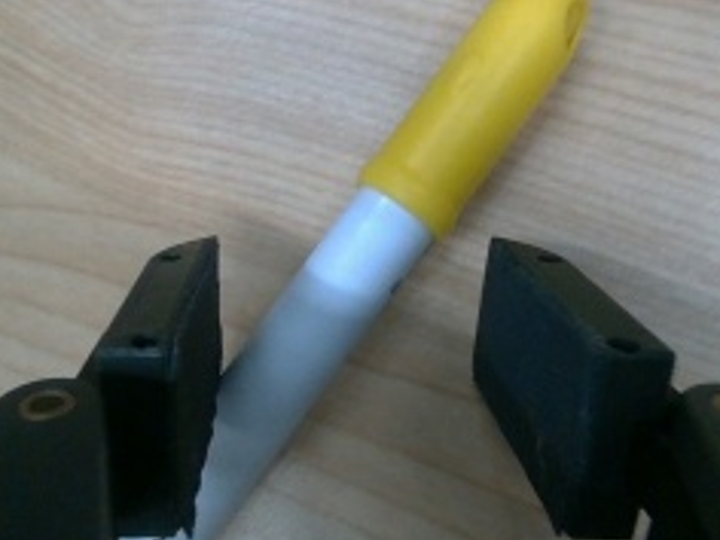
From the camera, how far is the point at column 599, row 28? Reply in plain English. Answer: Along the camera's viewing axis, the point at column 599, row 28 is 120 mm out.
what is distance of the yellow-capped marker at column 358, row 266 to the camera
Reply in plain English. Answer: The camera sees the yellow-capped marker at column 358, row 266 at a depth of 103 mm.
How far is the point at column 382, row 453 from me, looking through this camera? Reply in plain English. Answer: In this image, the depth of the point at column 382, row 453 is roughly 112 mm.
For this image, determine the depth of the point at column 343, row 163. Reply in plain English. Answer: The distance from the camera to the point at column 343, row 163 is 121 mm.
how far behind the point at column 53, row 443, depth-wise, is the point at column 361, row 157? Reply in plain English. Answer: In this image, the point at column 361, row 157 is behind the point at column 53, row 443 by roughly 61 mm.
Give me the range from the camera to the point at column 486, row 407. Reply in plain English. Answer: The camera sees the point at column 486, row 407 at a depth of 111 mm.
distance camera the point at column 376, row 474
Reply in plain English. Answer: The distance between the lens and the point at column 376, row 474 is 111 mm.
